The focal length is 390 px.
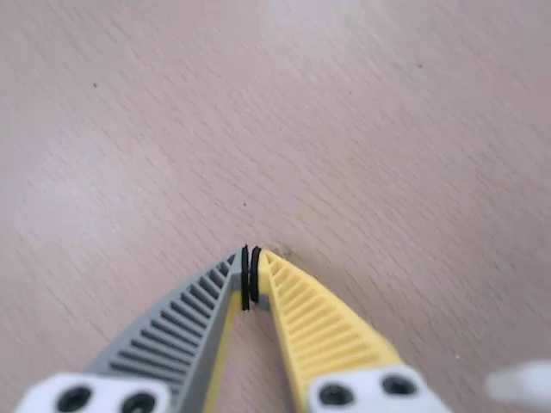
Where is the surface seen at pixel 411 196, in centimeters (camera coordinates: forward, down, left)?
(13.6, -0.2, -5.0)

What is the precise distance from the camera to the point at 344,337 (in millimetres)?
88

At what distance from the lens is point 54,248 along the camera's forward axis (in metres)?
0.14

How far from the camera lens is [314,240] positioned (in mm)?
136

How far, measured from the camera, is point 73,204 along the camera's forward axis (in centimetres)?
13.8

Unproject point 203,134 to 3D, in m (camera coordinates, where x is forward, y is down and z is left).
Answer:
(0.138, -0.024, 0.022)

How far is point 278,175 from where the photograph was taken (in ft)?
0.45

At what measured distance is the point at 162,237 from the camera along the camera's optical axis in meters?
0.14

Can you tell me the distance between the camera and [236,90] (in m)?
0.14

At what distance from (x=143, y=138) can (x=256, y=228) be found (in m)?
0.05

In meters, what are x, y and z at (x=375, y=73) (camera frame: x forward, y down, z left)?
(0.138, -0.045, -0.038)

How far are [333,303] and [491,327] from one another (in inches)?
2.80

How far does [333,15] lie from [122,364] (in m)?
0.13

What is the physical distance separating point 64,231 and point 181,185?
4.4cm

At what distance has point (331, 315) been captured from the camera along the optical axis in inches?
3.74

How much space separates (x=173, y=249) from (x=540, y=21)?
0.500 ft

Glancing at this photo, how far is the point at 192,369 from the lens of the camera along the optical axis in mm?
78

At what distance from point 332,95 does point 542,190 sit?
8.0cm
